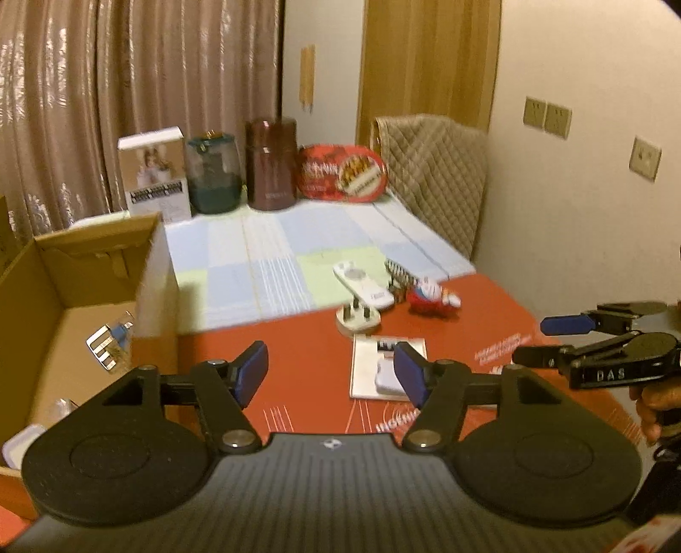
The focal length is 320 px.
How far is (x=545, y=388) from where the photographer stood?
71 millimetres

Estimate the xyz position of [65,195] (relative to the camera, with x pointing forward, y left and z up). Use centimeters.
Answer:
(116.4, 136.4, 37.8)

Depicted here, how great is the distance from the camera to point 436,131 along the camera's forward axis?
800mm

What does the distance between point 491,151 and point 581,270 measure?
503 millimetres

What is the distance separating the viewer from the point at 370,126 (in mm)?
774

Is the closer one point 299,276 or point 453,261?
point 299,276

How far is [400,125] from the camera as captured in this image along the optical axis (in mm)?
752

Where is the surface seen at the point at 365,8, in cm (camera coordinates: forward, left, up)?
(58.8, -8.3, 65.1)

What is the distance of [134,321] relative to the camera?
7.49 inches

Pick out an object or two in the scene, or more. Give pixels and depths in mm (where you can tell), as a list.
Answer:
- open brown cardboard box [85, 272]: 350 mm
- loose white booklet [385, 366]
- red counter [490, 306]: 439 mm

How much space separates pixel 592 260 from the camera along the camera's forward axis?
673 millimetres

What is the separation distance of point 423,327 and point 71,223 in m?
1.76

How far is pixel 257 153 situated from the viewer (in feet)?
2.00

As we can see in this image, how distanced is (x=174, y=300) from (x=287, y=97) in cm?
120.9

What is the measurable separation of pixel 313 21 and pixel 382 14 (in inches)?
15.26

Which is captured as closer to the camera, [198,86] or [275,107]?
[198,86]

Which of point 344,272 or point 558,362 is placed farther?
point 344,272

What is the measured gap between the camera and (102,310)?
37.6 cm
